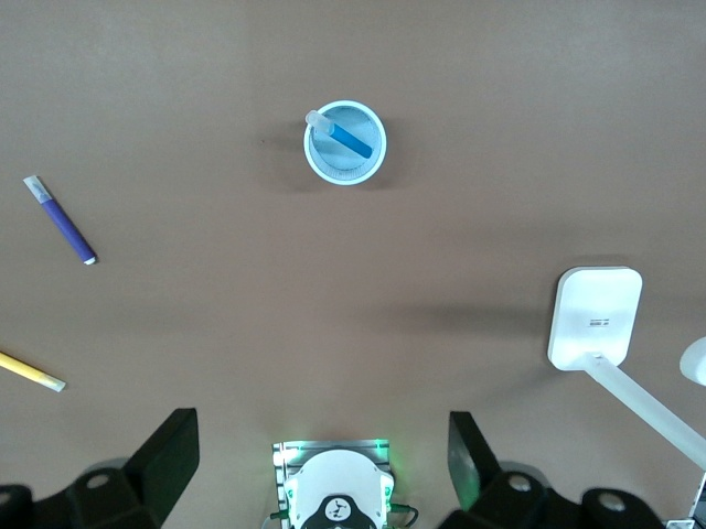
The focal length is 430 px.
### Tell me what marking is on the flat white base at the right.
A small line of dark print

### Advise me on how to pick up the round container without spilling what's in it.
Grip it gently by the sides and keep it upright so the pen inside doesn't fall out.

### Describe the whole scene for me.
A plain brownish-grey surface is seen from above, with a light blue cup holding a blue pen near the top. A purple-blue pen and a yellow pen lie on the left, and a white object with a flat base and a long arm stands on the right. Black and white robot parts show along the bottom edge.

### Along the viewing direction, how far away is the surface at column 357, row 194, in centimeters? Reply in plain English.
Maybe 58.0 centimetres.

